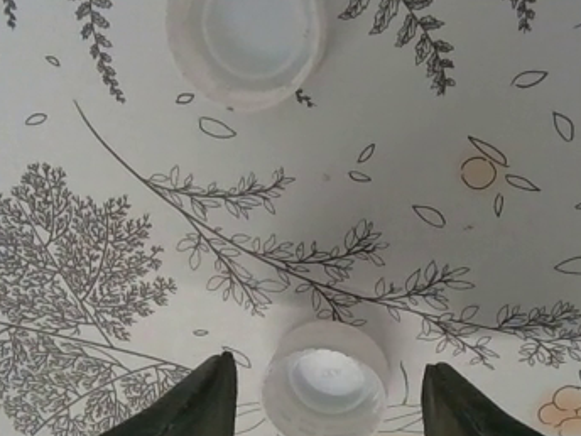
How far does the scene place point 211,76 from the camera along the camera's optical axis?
0.460ft

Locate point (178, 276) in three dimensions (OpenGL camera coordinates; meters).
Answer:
(-0.028, -0.015, -0.168)

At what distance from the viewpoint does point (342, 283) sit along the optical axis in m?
0.159

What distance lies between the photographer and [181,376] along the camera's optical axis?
178 mm

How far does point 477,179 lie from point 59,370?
0.125 m

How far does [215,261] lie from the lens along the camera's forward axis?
16.4 cm

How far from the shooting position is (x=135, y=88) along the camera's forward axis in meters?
0.154

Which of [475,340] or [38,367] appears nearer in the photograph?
[475,340]

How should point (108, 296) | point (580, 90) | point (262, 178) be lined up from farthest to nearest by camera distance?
point (108, 296) → point (262, 178) → point (580, 90)

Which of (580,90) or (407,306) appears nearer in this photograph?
(580,90)

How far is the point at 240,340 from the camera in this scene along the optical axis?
0.171m

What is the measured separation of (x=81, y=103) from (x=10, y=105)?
18 millimetres

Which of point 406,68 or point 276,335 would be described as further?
point 276,335

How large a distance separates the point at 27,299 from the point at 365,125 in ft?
0.335

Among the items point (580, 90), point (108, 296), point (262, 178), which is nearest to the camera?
point (580, 90)

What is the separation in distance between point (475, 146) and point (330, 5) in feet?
0.136

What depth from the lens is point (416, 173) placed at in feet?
0.479

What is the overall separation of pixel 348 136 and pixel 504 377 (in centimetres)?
7.0

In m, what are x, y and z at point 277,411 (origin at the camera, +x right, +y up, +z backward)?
(-0.003, -0.049, -0.166)

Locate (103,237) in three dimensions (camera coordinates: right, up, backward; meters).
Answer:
(-0.046, -0.005, -0.169)

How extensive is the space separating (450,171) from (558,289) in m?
0.037

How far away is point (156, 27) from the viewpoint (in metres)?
0.148

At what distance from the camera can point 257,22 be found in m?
0.137
